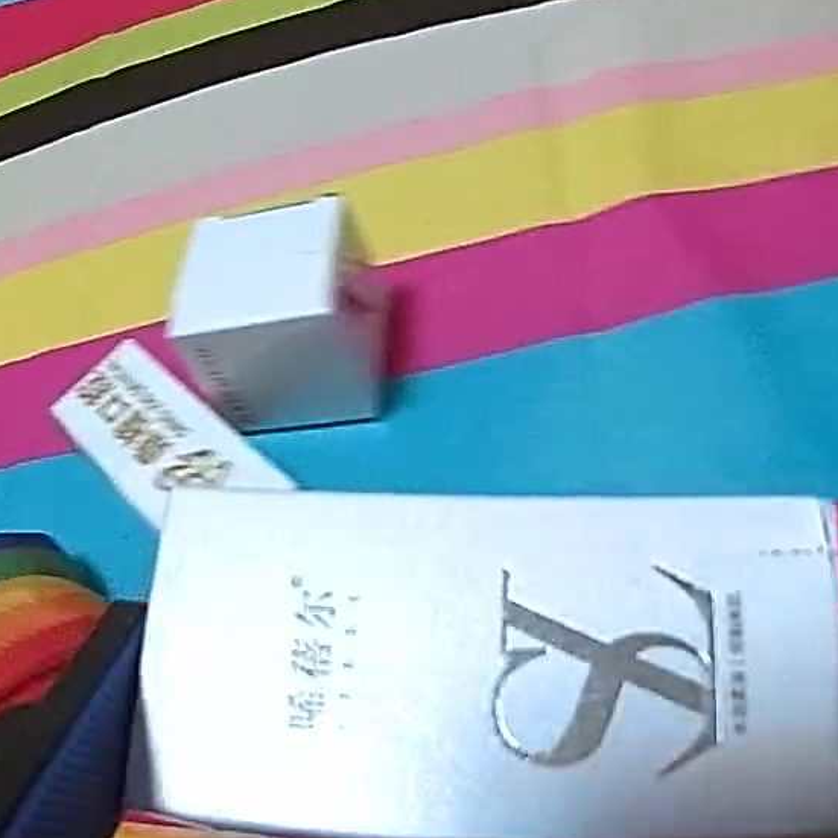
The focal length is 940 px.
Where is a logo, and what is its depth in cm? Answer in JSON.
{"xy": [496, 674], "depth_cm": 9.8}
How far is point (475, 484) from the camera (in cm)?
21.7
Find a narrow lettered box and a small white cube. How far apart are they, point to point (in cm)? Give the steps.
Narrow lettered box: pixel (161, 446), depth ≈ 21.9 cm
Small white cube: pixel (283, 324), depth ≈ 20.6 cm
Difference in the image plane ≈ 4.5 cm
Depth difference = 21.9 - 20.6 = 1.3 cm
Total distance = sqrt(difference in the image plane^2 + depth difference^2) = sqrt(4.5^2 + 1.3^2) = 4.7 cm
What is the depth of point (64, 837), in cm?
7.7
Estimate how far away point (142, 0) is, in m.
0.425
